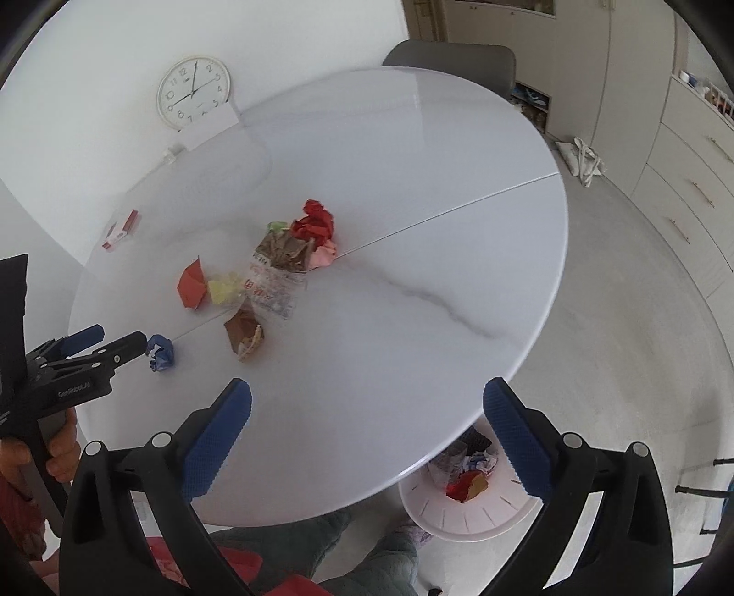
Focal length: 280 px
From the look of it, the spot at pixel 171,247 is 42 centimeters from the camera.
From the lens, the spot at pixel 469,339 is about 24 centimeters away.
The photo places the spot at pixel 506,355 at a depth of 23 centimeters.
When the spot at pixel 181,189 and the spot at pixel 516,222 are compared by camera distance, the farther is the spot at pixel 181,189.
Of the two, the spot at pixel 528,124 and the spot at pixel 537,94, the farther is the spot at pixel 537,94.
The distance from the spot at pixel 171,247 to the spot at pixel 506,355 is 54 centimeters.
